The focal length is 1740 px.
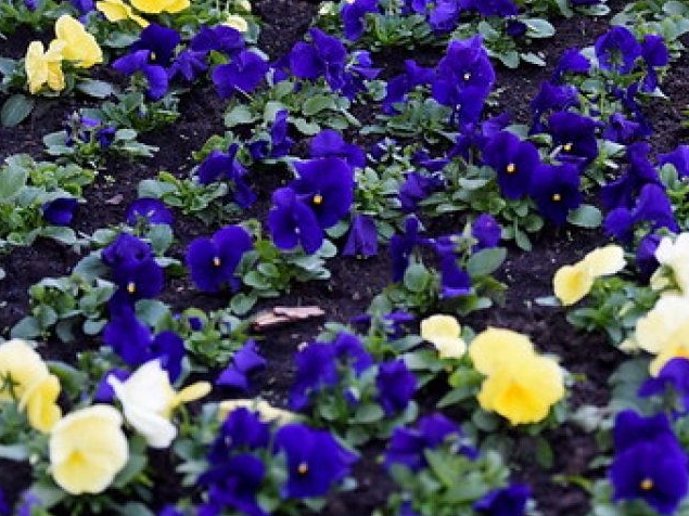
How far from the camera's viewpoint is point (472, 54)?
13.0ft

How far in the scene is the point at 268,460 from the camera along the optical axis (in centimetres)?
286

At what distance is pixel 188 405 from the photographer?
3144 mm

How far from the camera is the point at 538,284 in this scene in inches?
136

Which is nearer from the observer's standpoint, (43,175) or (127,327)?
(127,327)

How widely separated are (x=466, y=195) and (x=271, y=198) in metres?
0.44

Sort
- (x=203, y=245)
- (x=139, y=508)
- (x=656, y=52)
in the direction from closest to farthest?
1. (x=139, y=508)
2. (x=203, y=245)
3. (x=656, y=52)

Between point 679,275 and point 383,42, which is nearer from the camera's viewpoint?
point 679,275

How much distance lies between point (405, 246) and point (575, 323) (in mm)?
378

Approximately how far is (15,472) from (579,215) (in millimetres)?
1273

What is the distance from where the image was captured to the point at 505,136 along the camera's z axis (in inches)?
141

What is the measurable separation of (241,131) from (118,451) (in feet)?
4.69

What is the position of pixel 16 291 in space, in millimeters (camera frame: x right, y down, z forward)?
(-663, 66, 3579)

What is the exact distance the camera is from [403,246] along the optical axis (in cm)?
338

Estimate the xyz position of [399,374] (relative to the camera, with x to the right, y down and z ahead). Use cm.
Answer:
(10, 20, 301)

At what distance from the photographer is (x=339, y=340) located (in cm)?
309

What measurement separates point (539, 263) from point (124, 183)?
102 centimetres

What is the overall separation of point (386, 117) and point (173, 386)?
114 cm

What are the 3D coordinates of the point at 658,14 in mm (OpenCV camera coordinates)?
(804, -625, 4418)

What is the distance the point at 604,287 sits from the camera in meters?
3.26

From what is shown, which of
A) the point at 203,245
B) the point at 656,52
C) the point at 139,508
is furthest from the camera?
the point at 656,52

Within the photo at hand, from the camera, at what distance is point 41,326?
11.0 feet

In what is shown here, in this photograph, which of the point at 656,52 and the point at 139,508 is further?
the point at 656,52
